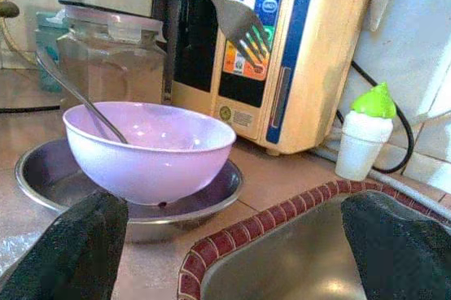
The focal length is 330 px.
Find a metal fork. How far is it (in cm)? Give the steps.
Pixel: (238, 24)
Edges: (223, 33), (254, 12)
Span in the image = √((254 − 223)² + (33 − 12)²) = 37 px
Actual span ≈ 2.4 cm
Distance = focal length × actual span / span in the image = 330 × 2.4 / 37 = 21.4 cm
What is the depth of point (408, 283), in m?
0.071
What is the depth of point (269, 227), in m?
0.295
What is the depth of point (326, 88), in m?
0.394
